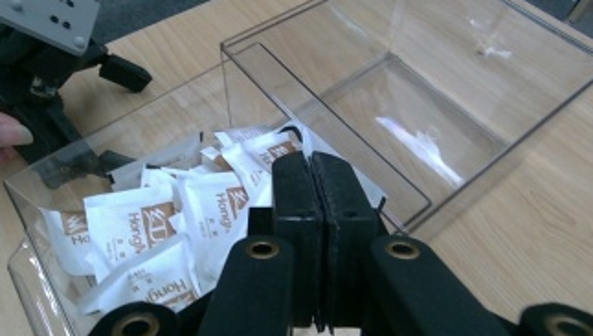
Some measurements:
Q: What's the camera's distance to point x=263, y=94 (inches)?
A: 9.6 inches.
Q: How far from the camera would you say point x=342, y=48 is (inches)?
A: 13.3 inches.
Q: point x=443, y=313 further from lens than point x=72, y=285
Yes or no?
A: No.
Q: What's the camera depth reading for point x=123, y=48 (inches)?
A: 15.4 inches.
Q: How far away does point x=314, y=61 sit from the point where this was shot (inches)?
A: 12.8 inches.
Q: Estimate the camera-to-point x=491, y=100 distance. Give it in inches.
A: 13.8 inches.
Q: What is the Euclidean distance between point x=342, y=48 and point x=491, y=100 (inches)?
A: 5.3 inches.
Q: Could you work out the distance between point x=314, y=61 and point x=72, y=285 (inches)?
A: 9.2 inches.
